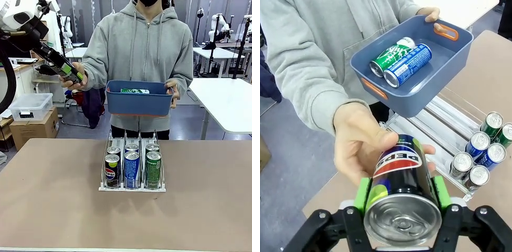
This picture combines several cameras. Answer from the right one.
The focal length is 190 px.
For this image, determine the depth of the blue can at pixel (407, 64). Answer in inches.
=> 17.0 inches
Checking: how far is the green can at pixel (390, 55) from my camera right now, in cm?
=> 45.3 centimeters
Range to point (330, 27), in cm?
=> 44.0 centimeters
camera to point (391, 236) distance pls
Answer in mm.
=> 113 millimeters
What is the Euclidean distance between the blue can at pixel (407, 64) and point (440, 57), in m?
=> 0.119 meters
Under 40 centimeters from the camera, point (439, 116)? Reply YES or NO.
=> NO
